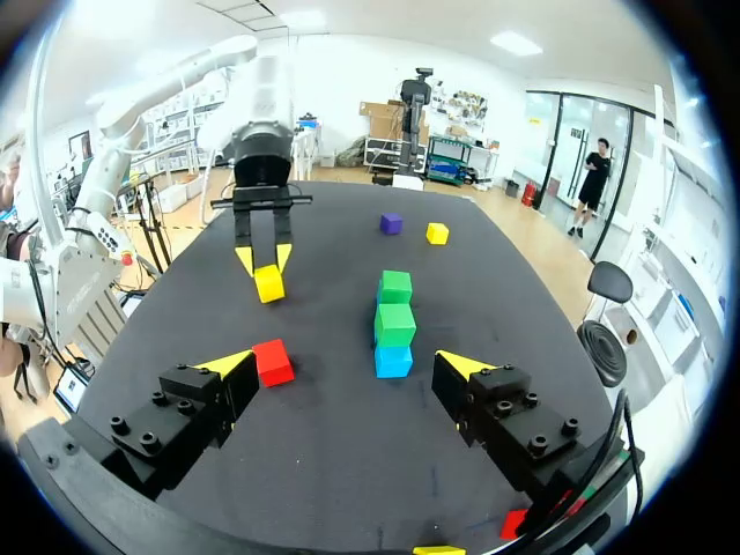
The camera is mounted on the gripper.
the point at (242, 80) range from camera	26cm
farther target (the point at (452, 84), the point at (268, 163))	The point at (452, 84)
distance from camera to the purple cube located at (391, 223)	44cm
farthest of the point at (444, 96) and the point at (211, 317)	The point at (444, 96)
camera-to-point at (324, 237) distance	43cm
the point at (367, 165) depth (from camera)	388cm
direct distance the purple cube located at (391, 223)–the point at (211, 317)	33cm
